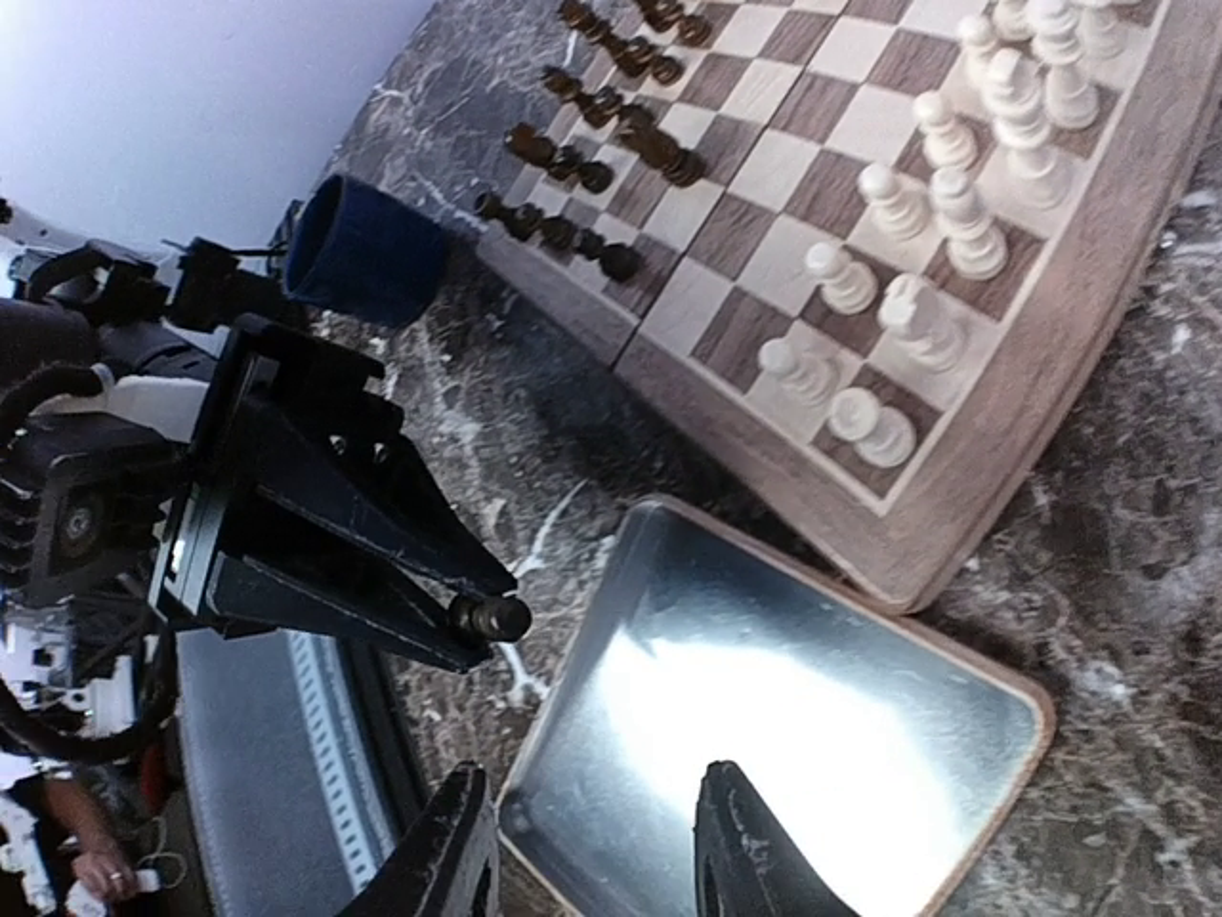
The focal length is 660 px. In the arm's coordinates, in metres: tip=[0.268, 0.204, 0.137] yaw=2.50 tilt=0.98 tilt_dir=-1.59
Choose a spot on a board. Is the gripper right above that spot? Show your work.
Board: at (799, 90)
Where the gripper would land: (861, 713)
Offset right in the image ~ 0.020 m (as if seen from straight overhead; perspective puts the point's pixel left of the landing spot)
Offset up in the image ~ 0.221 m
Image right, in the arm's axes = (cos(yaw), sin(yaw)) = (cos(2.50), sin(2.50)) = (-0.801, 0.598)
Image up, in the arm's axes = (-sin(yaw), cos(yaw)) = (-0.598, -0.801)
Move = offset right * image right + offset up * image up = 0.020 * (-0.801, 0.598) + 0.221 * (-0.598, -0.801) = (-0.148, -0.165) m
New position = tip + move = (0.268, 0.204) + (-0.148, -0.165) = (0.120, 0.039) m
Distance to move = sqrt((-0.148)**2 + (-0.165)**2) = 0.222 m
Lined up (within 0.02 m)? 0.222 >= 0.02, so no
